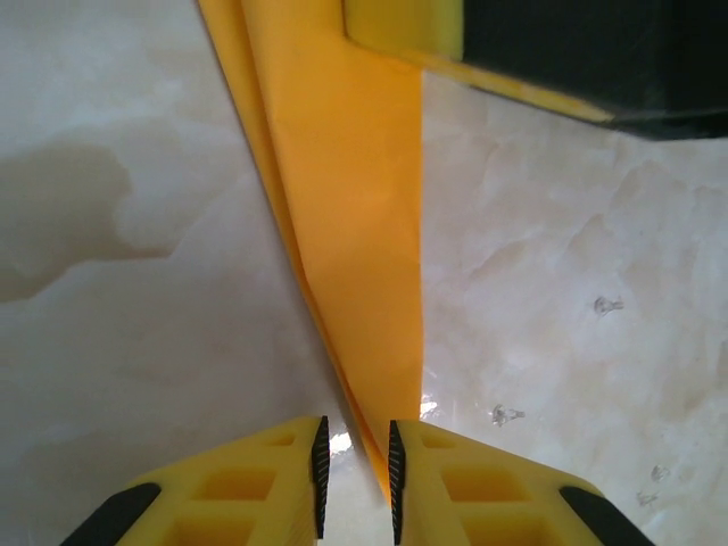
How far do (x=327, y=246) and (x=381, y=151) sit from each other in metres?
0.03

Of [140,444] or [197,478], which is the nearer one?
[197,478]

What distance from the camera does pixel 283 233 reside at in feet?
0.34

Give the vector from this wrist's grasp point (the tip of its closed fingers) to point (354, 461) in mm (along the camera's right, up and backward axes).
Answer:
(-1, -13, -21)

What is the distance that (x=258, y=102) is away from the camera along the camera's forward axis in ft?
0.33

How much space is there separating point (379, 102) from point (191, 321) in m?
0.07

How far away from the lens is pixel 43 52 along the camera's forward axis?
8.6 centimetres

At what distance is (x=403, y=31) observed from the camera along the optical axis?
87 mm

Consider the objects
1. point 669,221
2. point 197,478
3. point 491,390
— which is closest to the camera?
point 197,478

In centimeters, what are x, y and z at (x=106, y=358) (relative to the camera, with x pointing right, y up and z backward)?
(-5.2, -1.7, -9.2)

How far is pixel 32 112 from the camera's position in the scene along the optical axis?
8.5cm

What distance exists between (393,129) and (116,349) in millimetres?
82

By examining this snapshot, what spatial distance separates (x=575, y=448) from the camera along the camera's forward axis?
0.485 ft

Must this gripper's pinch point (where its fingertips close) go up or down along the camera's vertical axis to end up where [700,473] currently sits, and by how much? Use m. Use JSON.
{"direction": "down", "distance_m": 0.044}

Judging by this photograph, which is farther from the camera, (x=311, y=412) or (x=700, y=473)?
(x=700, y=473)

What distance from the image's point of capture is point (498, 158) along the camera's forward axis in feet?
0.43

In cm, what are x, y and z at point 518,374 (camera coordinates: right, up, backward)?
(4.9, -3.0, -13.7)

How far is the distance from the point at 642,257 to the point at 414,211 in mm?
97

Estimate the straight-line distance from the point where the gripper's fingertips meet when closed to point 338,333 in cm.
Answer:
2.7

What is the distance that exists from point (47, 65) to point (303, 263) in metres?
0.06

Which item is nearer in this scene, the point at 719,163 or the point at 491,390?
the point at 491,390

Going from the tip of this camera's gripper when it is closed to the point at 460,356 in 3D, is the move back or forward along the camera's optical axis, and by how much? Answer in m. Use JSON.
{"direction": "forward", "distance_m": 0.034}

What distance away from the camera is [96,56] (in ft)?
0.29

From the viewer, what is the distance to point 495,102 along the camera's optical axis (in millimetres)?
130

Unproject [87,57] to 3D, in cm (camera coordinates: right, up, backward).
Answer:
(-5.4, 4.4, -8.8)

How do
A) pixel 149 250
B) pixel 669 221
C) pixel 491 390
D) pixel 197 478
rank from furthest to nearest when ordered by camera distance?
pixel 669 221, pixel 491 390, pixel 149 250, pixel 197 478

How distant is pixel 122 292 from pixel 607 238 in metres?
0.15
